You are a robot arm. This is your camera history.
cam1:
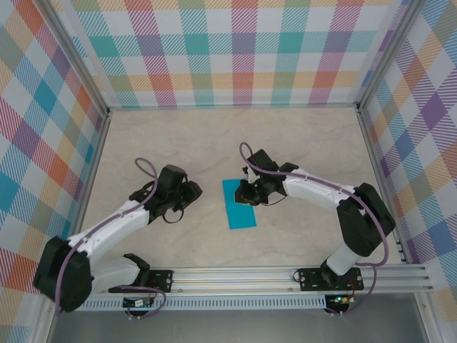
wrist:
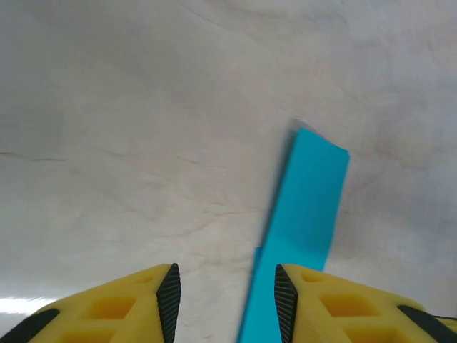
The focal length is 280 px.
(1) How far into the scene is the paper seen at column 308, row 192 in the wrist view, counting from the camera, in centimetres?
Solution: 23.9 centimeters.
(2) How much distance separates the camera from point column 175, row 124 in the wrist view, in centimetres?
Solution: 17.3 centimeters.
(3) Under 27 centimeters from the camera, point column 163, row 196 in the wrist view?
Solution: Yep.
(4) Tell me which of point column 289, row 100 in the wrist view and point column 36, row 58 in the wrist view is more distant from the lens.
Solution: Point column 289, row 100 in the wrist view.
